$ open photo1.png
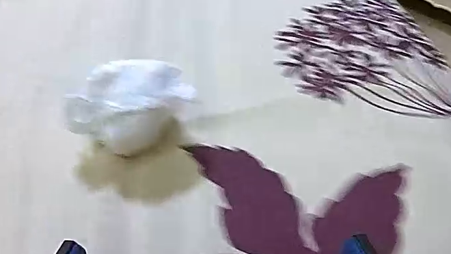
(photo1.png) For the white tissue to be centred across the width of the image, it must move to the right.
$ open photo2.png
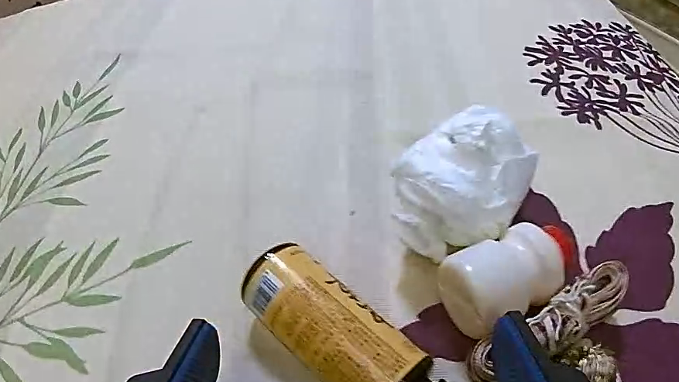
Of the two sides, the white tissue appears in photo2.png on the right.
